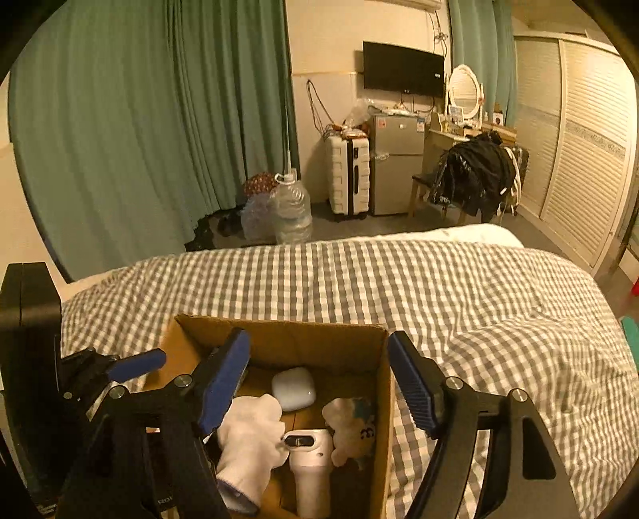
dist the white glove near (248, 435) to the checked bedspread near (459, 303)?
0.34 meters
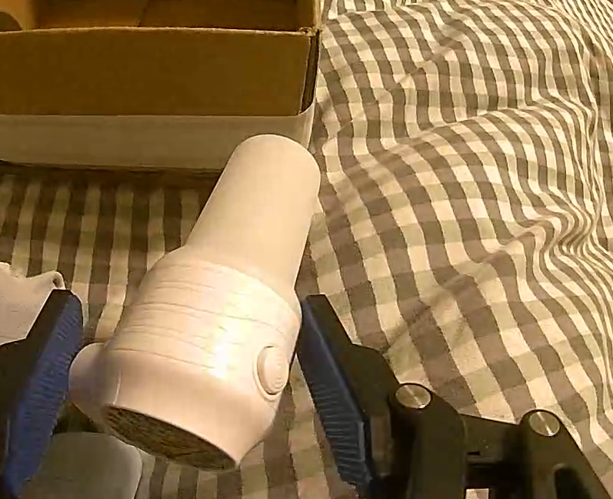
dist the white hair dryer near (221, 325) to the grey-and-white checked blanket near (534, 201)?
0.19 meters
